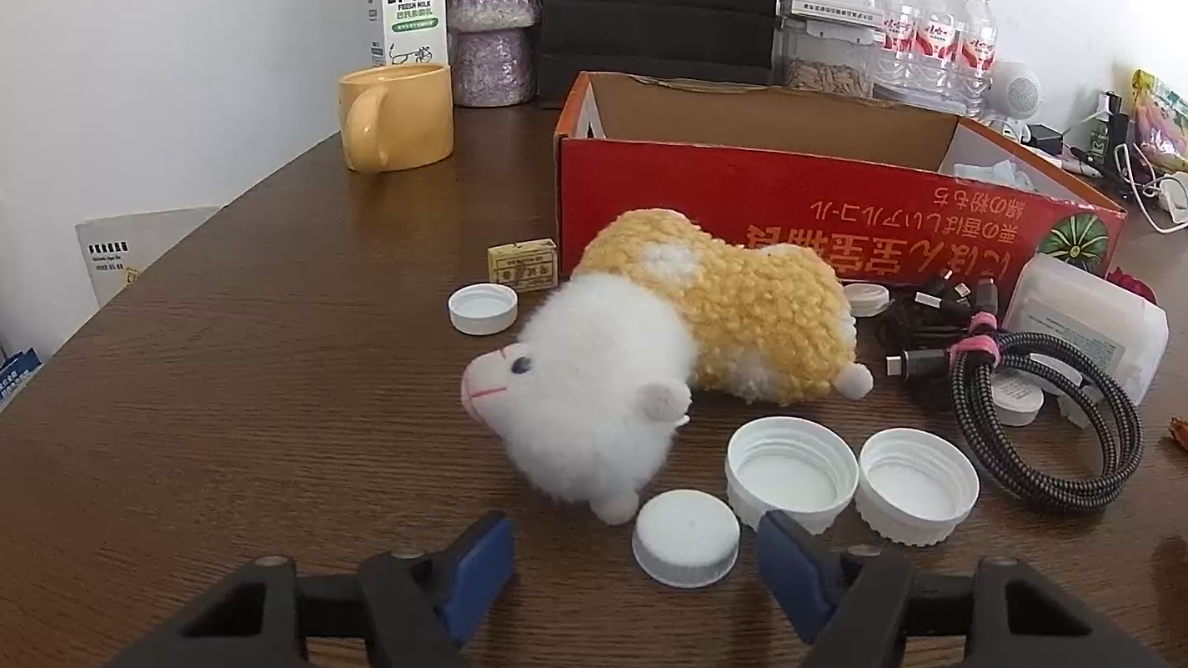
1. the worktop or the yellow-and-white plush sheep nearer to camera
yellow-and-white plush sheep
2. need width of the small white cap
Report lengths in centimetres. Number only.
2.9
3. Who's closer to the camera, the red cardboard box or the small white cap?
small white cap
